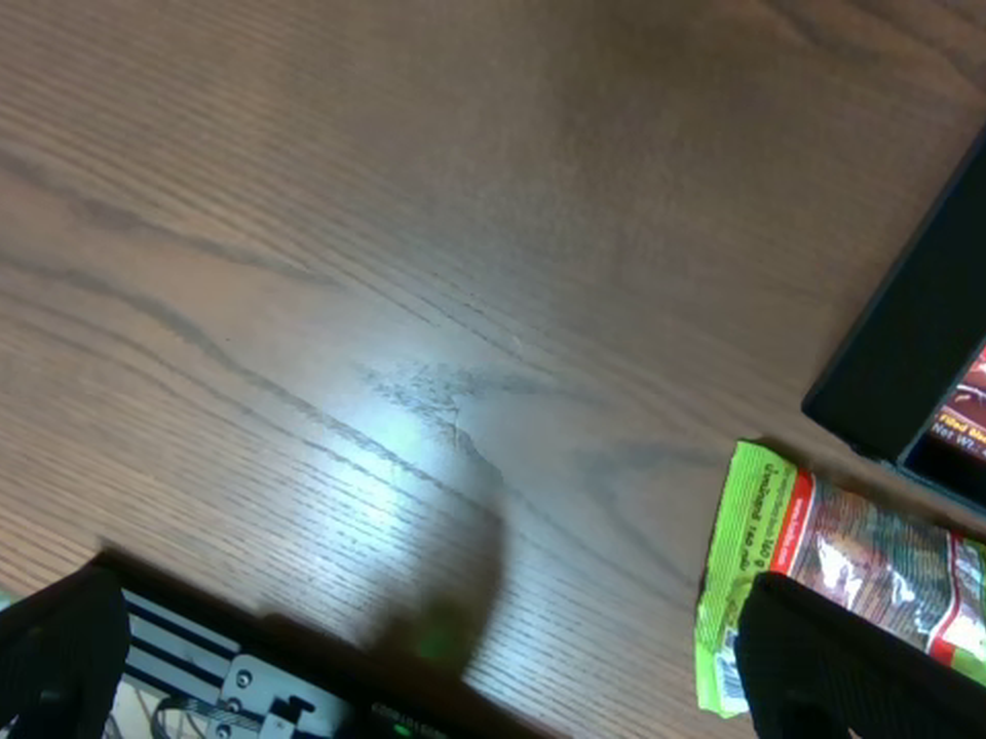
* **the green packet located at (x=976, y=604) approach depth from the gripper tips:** 6 in
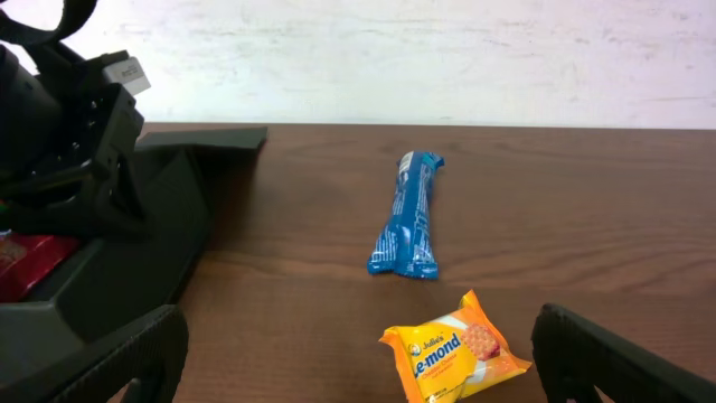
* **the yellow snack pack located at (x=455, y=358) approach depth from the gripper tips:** 4 in
